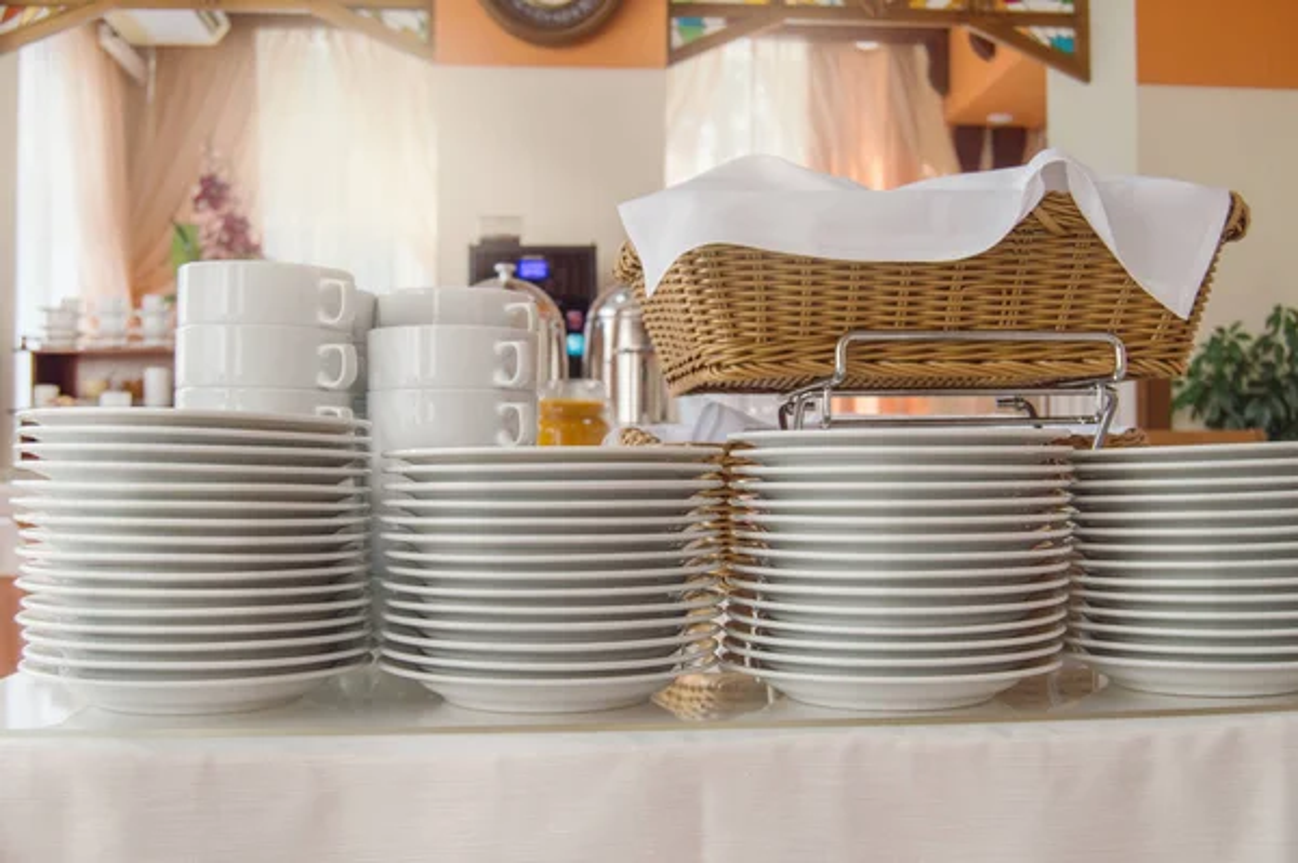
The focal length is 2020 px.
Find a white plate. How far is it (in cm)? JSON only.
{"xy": [189, 507], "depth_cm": 115.0}
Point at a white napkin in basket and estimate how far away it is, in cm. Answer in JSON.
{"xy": [931, 219], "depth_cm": 135.0}
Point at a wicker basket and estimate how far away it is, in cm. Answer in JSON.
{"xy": [976, 293], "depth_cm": 138.7}
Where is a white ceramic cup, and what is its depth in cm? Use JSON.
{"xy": [265, 357], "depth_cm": 129.1}
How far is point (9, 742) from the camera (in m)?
1.103
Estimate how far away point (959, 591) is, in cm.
116.6
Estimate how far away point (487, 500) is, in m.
1.166
